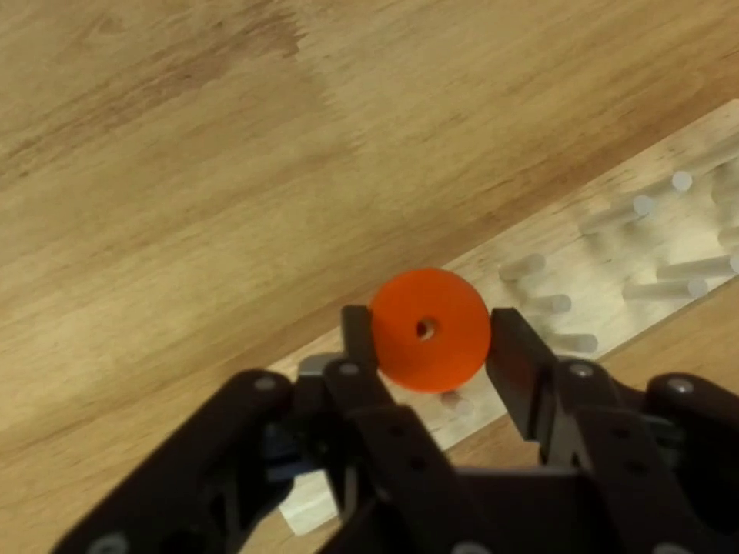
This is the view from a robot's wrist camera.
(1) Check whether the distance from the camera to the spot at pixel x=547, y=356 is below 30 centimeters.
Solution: yes
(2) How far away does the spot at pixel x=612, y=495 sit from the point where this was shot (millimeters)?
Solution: The depth is 84 millimeters.
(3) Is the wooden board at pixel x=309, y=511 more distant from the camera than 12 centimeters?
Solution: yes
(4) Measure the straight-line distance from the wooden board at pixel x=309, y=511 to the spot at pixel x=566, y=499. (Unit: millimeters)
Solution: About 117 millimeters apart.
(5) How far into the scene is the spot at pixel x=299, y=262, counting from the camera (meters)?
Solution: It's roughly 0.205 meters from the lens.
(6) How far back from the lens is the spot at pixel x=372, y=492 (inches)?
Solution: The depth is 3.5 inches.
